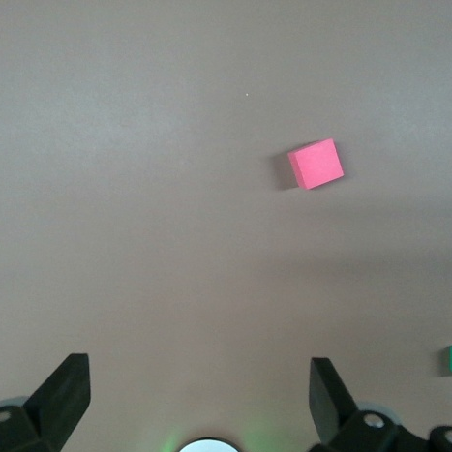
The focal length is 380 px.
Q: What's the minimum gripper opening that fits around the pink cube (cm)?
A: 6.5 centimetres.
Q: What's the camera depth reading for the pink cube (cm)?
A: 55.6 centimetres.
